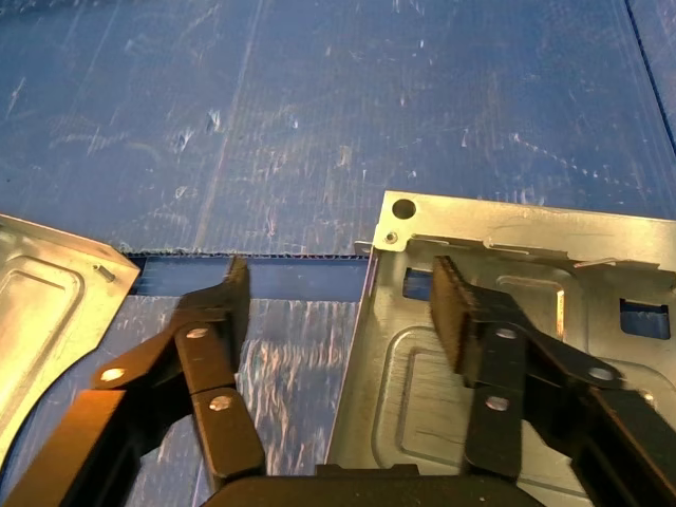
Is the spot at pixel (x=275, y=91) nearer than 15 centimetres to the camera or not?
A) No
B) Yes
A
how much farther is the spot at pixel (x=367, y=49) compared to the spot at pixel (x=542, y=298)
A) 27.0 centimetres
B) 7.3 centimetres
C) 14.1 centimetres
B
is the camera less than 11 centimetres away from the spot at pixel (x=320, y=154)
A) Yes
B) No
B
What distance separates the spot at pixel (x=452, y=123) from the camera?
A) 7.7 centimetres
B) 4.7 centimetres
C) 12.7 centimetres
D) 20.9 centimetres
D
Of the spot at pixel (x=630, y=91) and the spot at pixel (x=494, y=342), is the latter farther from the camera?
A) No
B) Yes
A
